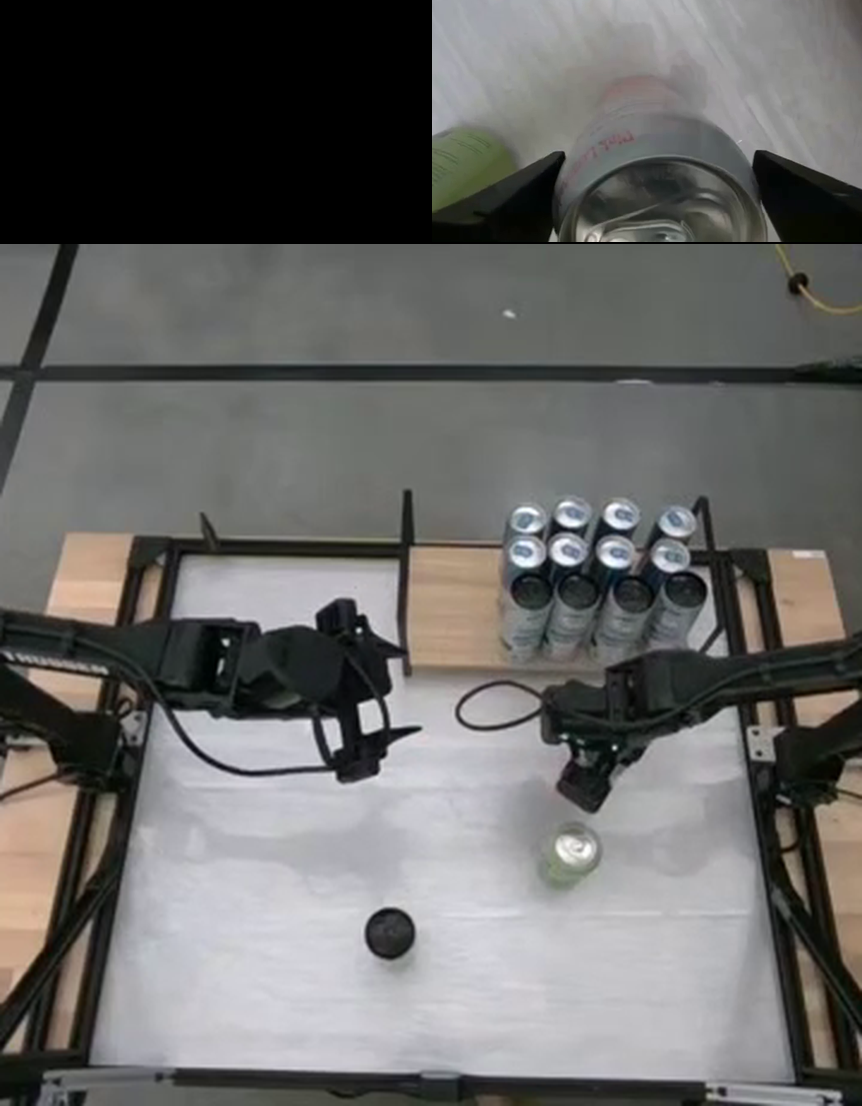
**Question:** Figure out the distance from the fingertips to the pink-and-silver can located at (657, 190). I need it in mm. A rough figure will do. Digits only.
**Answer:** 35

